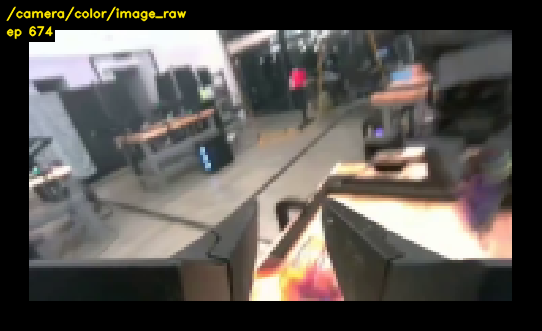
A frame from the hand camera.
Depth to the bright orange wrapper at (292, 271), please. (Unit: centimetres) 39.7 centimetres
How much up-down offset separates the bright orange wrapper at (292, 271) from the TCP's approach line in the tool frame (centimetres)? down by 23.9 centimetres
